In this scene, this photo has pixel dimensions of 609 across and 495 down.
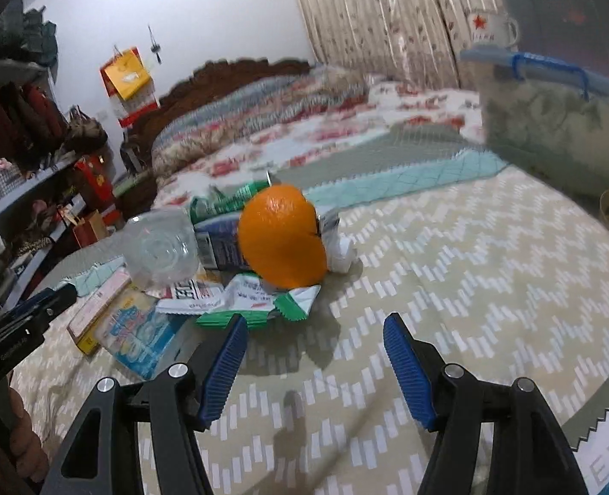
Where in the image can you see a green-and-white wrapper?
(251, 302)

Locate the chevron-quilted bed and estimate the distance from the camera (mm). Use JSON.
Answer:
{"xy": [464, 281], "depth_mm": 165}

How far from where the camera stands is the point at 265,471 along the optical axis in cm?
9.9

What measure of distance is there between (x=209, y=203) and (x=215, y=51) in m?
2.25

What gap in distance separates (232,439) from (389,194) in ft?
0.94

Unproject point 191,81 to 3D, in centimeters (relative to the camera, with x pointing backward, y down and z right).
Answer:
(-172.3, -137.2, -93.8)

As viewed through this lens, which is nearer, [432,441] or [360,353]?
[432,441]

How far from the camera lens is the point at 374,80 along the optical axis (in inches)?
52.19

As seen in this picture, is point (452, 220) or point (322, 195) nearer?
point (452, 220)

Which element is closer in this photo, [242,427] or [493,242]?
[242,427]

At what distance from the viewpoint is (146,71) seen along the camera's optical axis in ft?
5.03

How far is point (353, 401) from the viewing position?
12.2 centimetres

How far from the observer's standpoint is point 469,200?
0.25m

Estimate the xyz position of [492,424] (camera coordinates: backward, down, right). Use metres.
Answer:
(-0.084, 0.088, 0.094)

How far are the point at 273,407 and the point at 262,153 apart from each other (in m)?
0.91

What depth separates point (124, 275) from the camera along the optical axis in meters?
0.25

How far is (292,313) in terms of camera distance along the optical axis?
0.466 ft

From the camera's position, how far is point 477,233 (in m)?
0.20

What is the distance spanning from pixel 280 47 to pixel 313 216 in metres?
2.45
